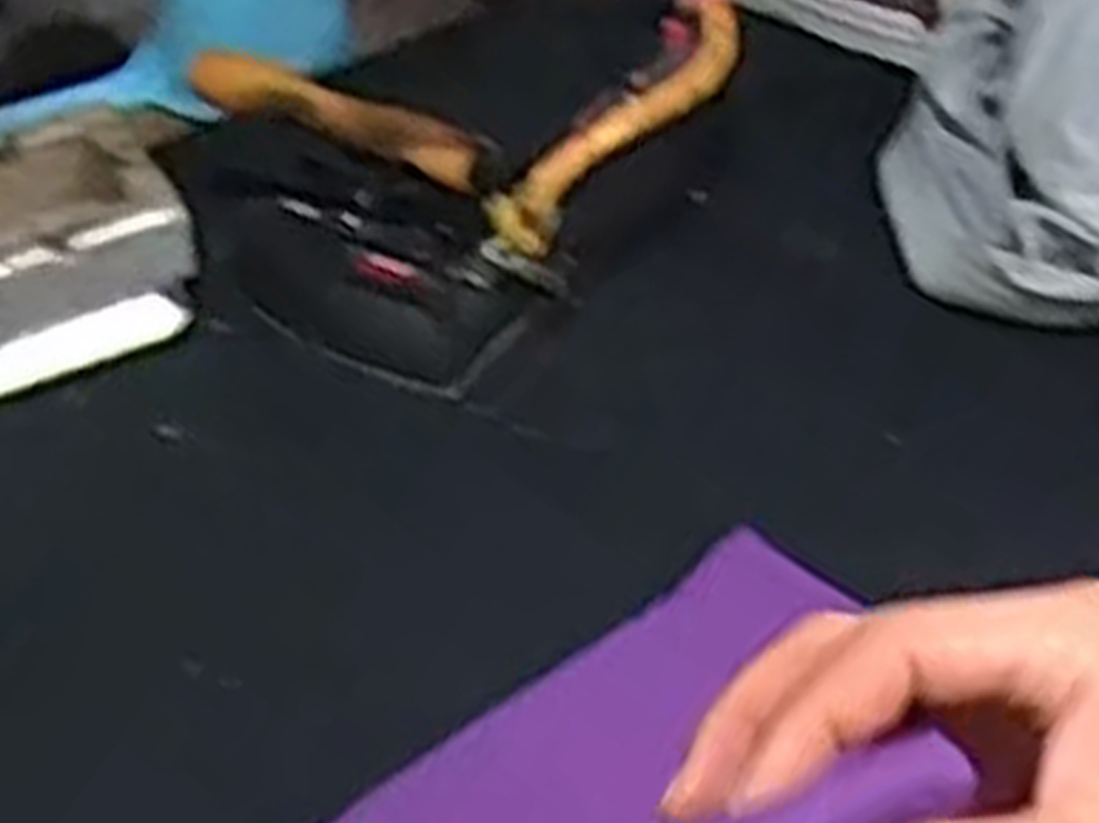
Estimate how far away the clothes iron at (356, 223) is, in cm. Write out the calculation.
Opposite edges: (193, 65), (565, 289)
Real span parallel to the image plane ≈ 22.9 cm
Span in the image = √((565 - 193)² + (289 - 65)²) = 434 px
Focal length ≈ 2010 px
Depth = focal length × real span / span in the image = 2010 × 22.9 / 434 = 106.1 cm
